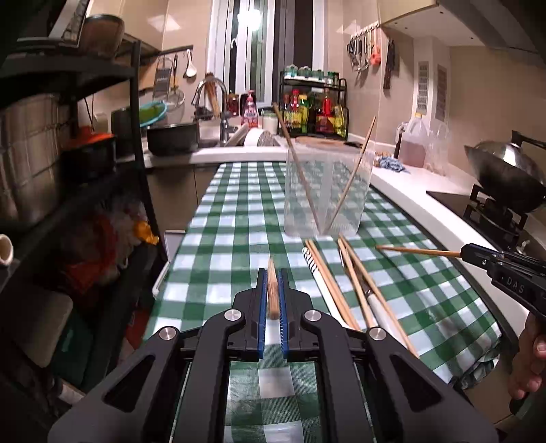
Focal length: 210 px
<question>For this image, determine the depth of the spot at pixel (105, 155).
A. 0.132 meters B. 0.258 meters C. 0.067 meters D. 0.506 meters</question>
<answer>D</answer>
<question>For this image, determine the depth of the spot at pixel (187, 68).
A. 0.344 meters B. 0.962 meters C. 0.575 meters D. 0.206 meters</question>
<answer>B</answer>
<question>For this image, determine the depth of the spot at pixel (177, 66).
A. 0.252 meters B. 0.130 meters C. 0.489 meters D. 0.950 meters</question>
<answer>D</answer>
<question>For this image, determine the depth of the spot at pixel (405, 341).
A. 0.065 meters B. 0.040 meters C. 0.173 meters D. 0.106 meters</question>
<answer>C</answer>
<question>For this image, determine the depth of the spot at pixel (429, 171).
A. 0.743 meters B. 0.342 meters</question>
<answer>A</answer>
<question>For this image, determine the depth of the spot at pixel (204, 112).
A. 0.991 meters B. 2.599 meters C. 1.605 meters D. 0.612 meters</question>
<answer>A</answer>
